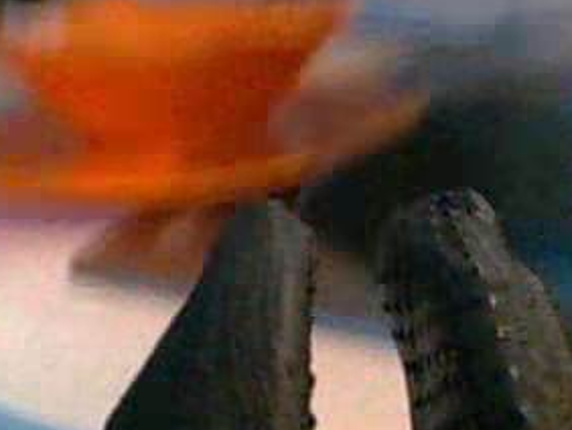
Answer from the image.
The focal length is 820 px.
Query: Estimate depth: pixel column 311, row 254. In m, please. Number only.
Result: 0.089
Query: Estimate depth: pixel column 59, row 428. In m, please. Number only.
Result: 0.208
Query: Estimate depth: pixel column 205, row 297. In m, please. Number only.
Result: 0.078
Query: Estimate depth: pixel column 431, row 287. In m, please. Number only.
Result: 0.087
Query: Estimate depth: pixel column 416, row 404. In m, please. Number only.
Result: 0.088
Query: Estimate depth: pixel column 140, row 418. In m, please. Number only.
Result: 0.069
